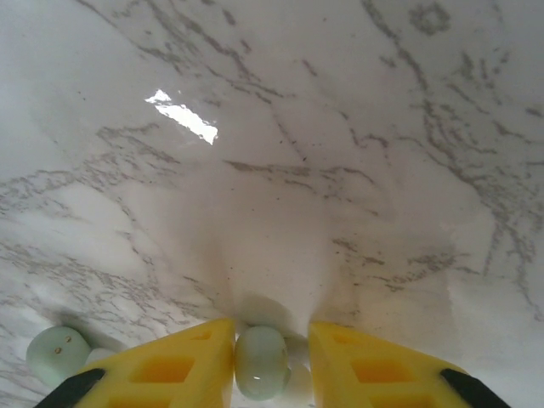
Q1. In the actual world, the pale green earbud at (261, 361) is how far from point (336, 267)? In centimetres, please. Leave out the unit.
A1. 3.1

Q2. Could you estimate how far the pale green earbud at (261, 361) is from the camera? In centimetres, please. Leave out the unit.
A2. 8.3

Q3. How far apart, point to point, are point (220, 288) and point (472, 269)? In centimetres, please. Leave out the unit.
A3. 5.9

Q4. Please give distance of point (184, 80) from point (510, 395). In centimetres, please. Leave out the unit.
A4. 11.6

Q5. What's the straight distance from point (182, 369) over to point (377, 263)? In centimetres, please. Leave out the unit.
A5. 4.8

